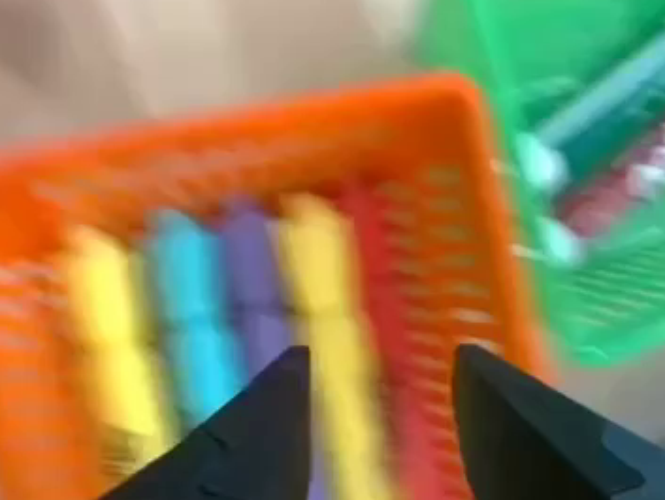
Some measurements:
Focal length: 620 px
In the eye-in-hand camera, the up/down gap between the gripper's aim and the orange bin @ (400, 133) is four centimetres up.
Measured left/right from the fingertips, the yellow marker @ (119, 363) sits six centimetres to the left.
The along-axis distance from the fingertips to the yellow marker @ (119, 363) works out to four centimetres.
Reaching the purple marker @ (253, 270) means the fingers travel three centimetres to the left, zero centimetres up and five centimetres forward.
